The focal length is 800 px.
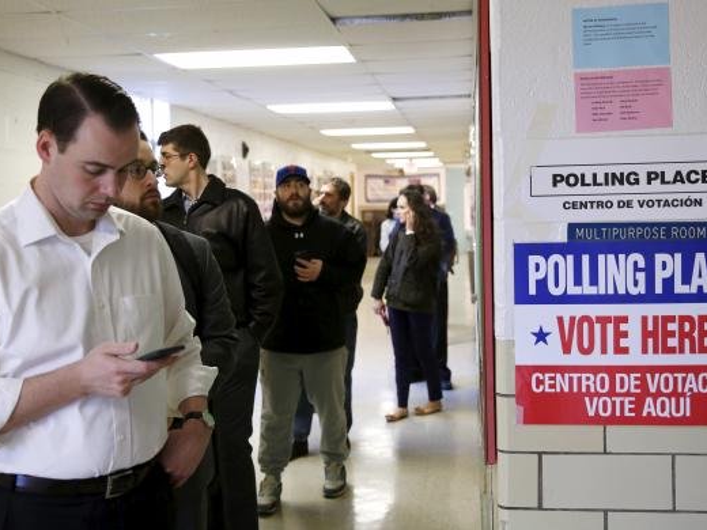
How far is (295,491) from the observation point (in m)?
3.84

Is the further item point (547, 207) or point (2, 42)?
point (2, 42)

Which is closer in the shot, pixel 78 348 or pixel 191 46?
pixel 78 348

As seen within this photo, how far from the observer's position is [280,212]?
3826 mm

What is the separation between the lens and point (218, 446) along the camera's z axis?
8.58 ft

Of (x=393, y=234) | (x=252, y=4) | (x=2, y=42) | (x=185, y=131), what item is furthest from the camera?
(x=393, y=234)

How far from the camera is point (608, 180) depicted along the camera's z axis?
5.08 feet

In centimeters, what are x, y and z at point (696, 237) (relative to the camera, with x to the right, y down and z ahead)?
(66, -5, 153)

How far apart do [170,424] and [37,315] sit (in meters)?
0.46

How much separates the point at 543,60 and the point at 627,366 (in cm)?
62

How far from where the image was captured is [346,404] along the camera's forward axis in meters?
4.55

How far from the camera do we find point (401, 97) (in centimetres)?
753

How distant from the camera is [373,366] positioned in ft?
22.3

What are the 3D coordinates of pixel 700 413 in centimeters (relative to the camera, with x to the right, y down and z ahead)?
(68, 29, 156)

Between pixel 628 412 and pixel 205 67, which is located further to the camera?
pixel 205 67

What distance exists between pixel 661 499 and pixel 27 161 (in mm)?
4409

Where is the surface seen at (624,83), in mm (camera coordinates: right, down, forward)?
(528, -353, 1550)

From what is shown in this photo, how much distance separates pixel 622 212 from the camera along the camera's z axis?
1.55 metres

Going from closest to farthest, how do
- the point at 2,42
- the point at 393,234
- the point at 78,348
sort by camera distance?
the point at 78,348
the point at 2,42
the point at 393,234

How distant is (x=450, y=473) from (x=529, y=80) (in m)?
2.86

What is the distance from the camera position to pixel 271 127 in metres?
9.96

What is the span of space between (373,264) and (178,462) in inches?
694

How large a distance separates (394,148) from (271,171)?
4.11 m
